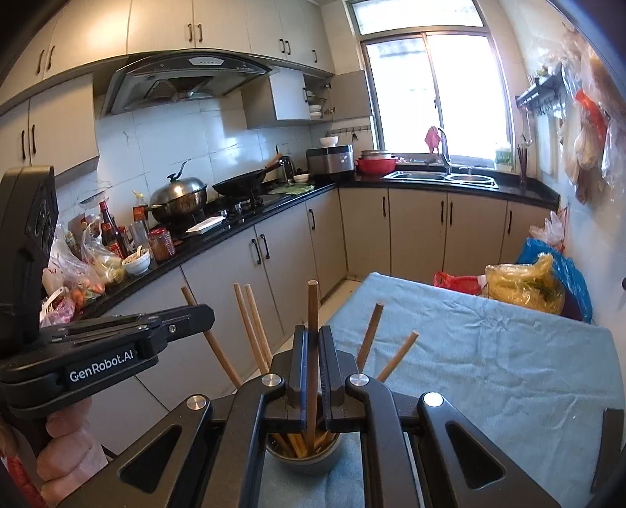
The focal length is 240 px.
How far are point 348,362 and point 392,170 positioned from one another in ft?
5.928

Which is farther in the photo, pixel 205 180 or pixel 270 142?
pixel 270 142

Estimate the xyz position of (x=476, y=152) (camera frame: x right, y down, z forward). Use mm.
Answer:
(1292, -906, 1348)

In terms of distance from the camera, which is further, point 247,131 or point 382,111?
point 382,111

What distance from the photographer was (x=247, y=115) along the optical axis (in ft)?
4.649

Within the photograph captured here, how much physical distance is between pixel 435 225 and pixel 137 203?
159.3cm

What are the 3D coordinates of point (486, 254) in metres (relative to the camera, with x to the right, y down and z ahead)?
(1.056, -0.092, 1.134)

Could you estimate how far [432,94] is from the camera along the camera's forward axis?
1.324 meters

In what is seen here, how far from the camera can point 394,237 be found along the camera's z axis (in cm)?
149.2

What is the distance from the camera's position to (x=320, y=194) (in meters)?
1.423

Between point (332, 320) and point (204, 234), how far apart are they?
0.702 meters

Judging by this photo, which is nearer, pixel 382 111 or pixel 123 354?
pixel 123 354

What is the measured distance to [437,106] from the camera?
52.79 inches

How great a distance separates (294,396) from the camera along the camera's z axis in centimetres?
7.5

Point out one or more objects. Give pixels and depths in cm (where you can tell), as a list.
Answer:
- blue tablecloth [489,352]: 31.0 cm
- single upright chopstick [312,309]

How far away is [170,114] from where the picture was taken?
101.8 centimetres

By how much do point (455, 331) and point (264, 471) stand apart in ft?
1.274

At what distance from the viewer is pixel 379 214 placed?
4.850 ft
